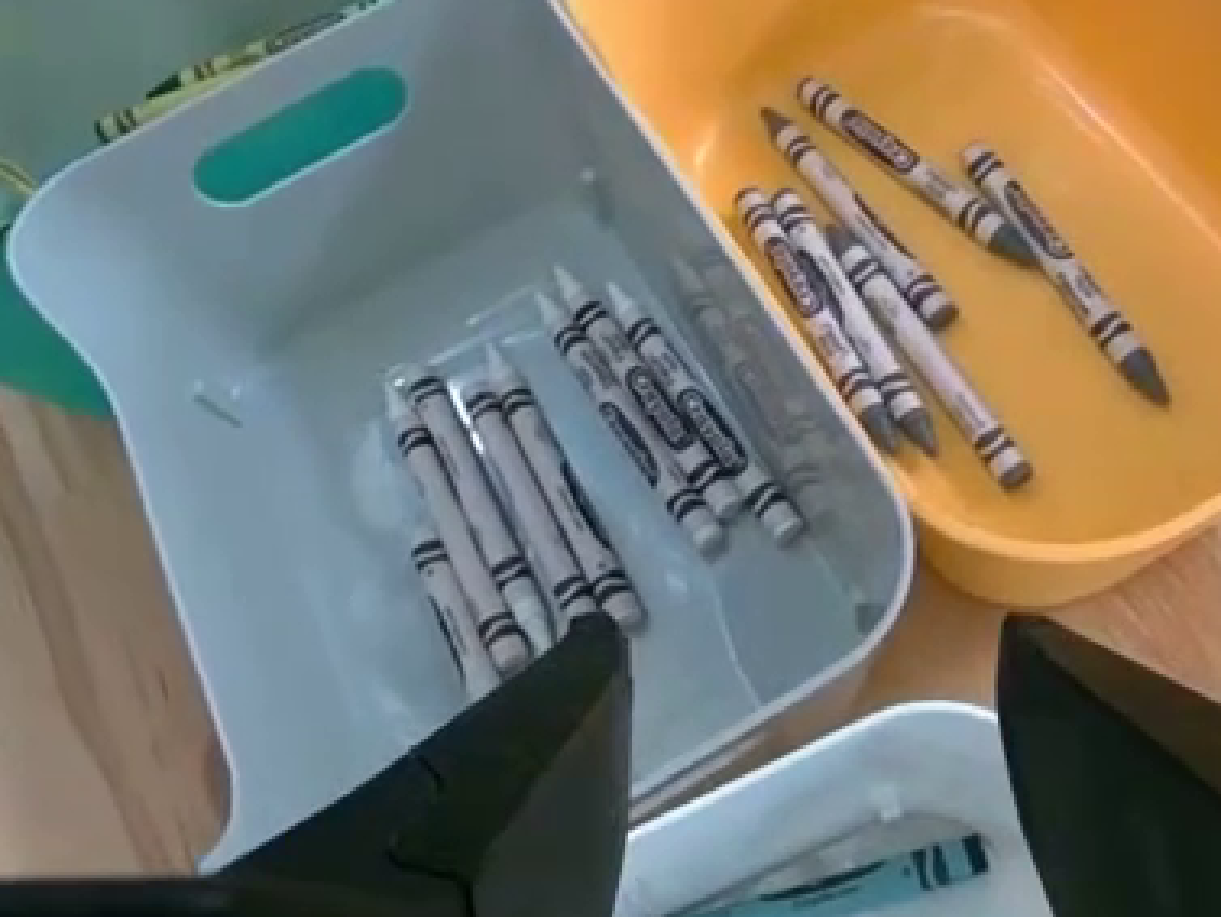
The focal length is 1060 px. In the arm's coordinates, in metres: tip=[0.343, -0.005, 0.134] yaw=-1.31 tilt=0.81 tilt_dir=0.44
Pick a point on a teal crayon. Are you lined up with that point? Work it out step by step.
Teal crayon: pixel (791, 902)
Spot straight below the gripper: (889, 804)
Gap right in the picture ≈ -0.023 m
Gap up in the picture ≈ -0.016 m
Picture right, in the arm's axes = (cos(yaw), sin(yaw)) = (cos(-1.31), sin(-1.31)) = (0.258, -0.966)
Picture up, in the arm's axes = (-sin(yaw), cos(yaw)) = (0.966, 0.258)
Move = gap right × picture right + gap up × picture up = -0.023 × (0.258, -0.966) + (-0.016) × (0.966, 0.258) = (-0.021, 0.018) m
Goal = tip + move = (0.343, -0.005) + (-0.021, 0.018) = (0.322, 0.013) m
Distance to move = √((-0.021)² + 0.018²) = 0.028 m
Lined up (within 0.02 m)? 0.028 ≥ 0.02, so no
